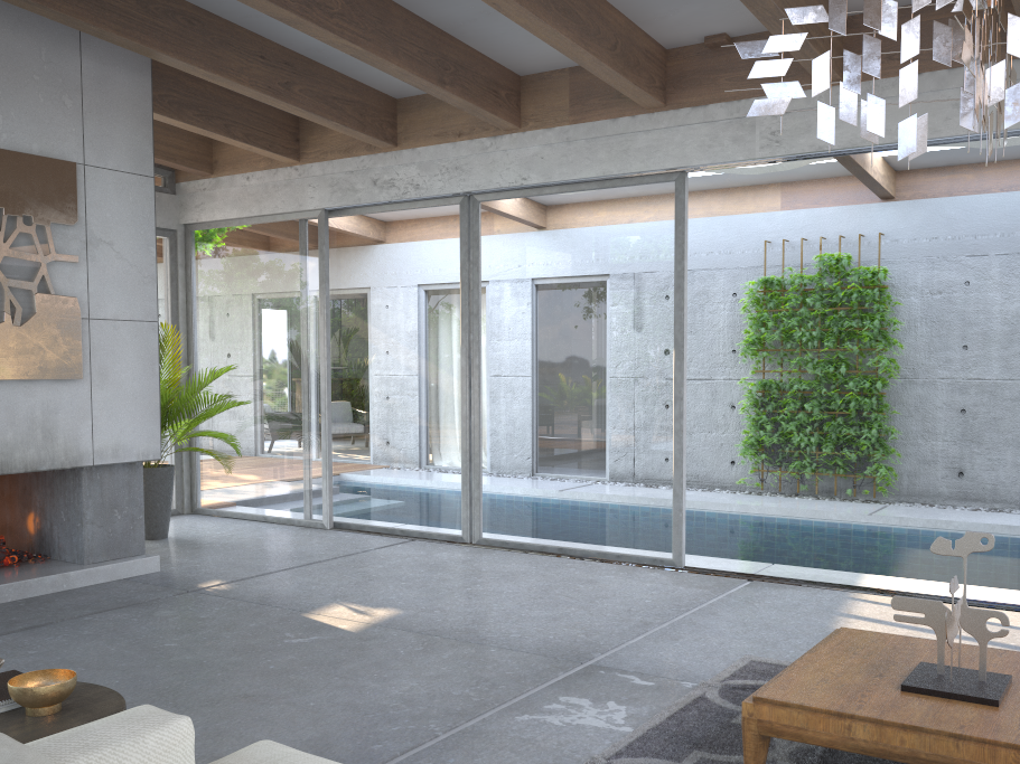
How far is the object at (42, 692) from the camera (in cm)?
279.9
